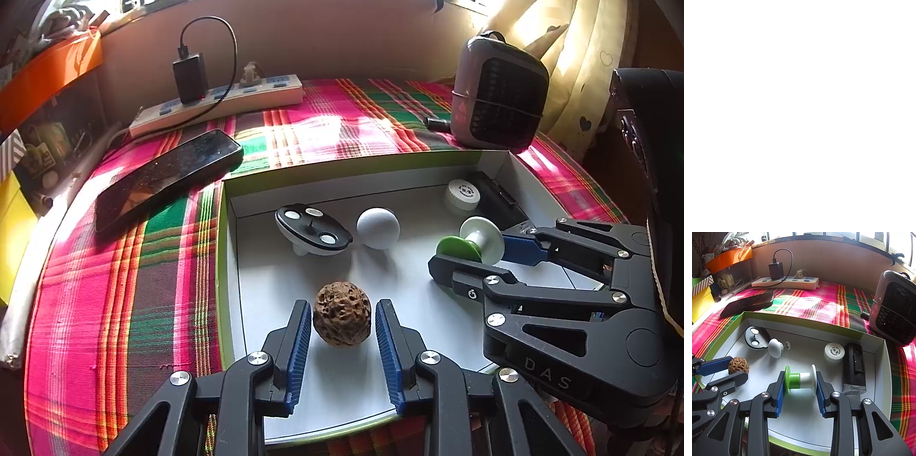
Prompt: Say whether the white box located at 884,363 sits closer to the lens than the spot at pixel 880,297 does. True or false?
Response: True.

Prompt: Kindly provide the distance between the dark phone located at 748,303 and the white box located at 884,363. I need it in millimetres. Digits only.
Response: 315

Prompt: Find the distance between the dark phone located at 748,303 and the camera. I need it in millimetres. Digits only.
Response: 241

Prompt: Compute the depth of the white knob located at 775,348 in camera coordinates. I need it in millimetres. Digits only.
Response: 133

